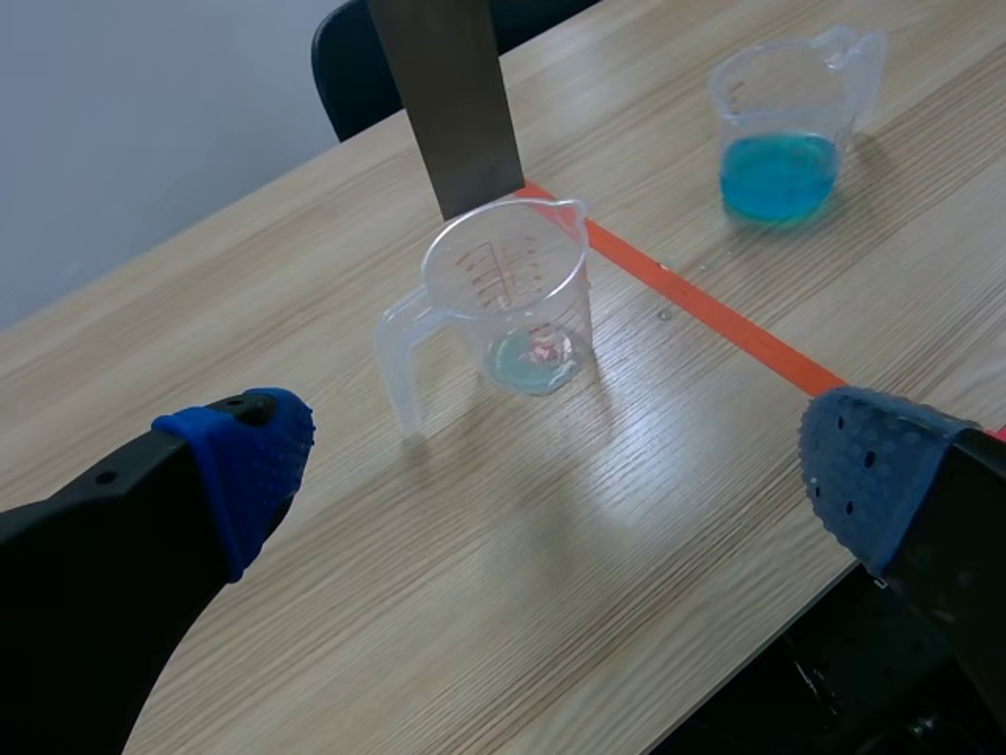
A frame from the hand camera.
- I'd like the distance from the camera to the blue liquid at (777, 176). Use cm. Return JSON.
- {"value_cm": 40.3}
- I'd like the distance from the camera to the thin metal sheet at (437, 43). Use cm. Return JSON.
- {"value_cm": 34.3}
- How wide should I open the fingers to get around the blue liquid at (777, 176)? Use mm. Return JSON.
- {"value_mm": 72}
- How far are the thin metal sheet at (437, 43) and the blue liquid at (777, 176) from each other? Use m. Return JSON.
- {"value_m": 0.231}
